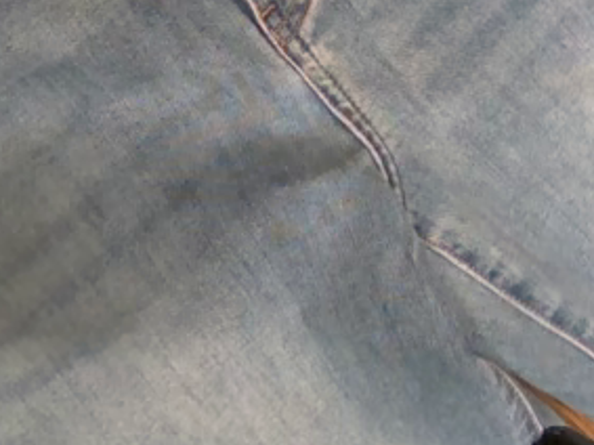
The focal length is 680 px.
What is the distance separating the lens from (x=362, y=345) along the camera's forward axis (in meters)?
0.286

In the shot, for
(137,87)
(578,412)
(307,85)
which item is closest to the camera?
(137,87)

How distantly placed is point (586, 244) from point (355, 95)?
0.127m

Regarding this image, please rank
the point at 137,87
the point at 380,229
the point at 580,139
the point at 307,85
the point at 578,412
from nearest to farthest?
the point at 137,87 → the point at 307,85 → the point at 380,229 → the point at 580,139 → the point at 578,412

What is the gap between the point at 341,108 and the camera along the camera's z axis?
0.866 ft

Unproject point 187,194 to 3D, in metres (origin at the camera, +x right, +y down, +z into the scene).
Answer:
(-0.041, -0.011, 0.251)

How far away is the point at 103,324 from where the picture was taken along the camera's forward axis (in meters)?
0.249

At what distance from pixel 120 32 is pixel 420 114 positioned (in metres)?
0.120

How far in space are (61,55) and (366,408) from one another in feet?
0.611

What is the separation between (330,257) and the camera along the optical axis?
10.81 inches

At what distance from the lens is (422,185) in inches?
11.10

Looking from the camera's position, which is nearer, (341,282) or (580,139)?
(341,282)

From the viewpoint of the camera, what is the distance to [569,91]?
0.972ft

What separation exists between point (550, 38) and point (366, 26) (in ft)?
0.264

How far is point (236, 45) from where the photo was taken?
24.7 cm

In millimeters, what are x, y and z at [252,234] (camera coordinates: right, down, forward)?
(-17, 4, 262)

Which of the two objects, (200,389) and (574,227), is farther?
(574,227)

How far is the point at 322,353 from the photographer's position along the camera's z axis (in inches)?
11.06

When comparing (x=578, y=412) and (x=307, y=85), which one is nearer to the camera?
(x=307, y=85)

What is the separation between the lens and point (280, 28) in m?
0.251

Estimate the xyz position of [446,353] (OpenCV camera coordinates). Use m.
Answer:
(0.062, 0.055, 0.300)

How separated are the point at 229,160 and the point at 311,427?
0.116m

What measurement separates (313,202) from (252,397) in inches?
3.23
